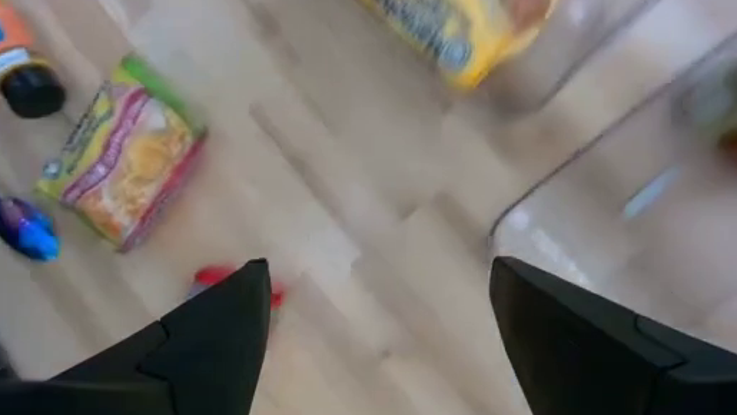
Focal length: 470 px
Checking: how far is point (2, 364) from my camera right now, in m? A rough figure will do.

0.41 m.

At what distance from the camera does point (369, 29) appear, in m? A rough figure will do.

0.38 m.

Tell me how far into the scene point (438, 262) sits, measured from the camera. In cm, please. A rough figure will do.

37 cm.

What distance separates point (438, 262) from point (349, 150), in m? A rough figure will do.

0.11 m.

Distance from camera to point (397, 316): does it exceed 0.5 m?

No.

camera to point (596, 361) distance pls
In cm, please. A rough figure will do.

8 cm.

